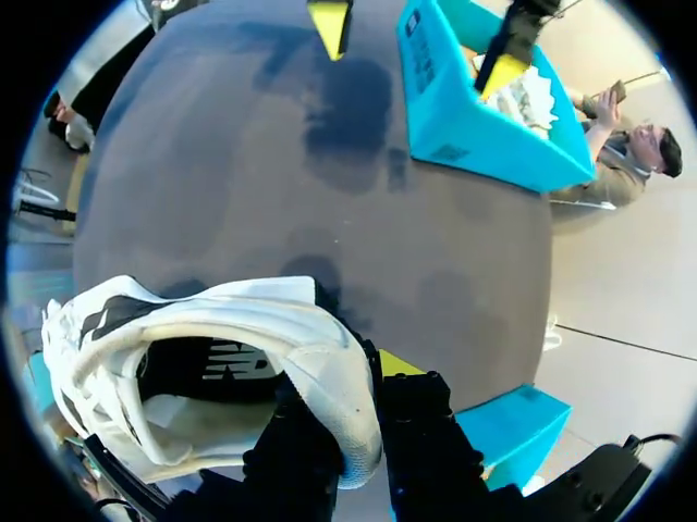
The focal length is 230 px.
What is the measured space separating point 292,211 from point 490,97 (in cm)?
40.4

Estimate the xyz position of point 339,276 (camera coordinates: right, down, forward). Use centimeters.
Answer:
(-2.9, 1.1, 26.8)

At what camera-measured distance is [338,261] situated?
0.876ft

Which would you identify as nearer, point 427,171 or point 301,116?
point 301,116

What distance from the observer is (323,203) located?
260 millimetres

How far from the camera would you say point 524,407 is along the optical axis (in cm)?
28.3

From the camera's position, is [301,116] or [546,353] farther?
[546,353]

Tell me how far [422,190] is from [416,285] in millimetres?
126

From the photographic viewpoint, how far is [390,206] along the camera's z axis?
0.911ft

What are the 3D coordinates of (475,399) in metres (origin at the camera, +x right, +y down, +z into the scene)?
(0.200, 0.238, 0.328)

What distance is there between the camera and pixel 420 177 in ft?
0.936

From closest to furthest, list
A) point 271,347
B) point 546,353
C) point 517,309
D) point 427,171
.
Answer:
point 271,347
point 427,171
point 517,309
point 546,353

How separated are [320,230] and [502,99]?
0.386 m

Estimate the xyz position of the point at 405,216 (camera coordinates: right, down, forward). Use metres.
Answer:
(0.053, -0.064, 0.283)

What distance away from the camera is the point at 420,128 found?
0.244 metres

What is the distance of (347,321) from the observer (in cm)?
27.3

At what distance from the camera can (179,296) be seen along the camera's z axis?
22.3 cm

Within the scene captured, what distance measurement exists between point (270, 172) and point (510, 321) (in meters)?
0.433

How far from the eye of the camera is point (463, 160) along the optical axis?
0.266m

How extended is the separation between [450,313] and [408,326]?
0.066 m

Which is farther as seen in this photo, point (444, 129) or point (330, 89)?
point (330, 89)

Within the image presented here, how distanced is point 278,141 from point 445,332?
34.2 cm

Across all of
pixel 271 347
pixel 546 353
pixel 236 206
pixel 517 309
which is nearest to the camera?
pixel 271 347
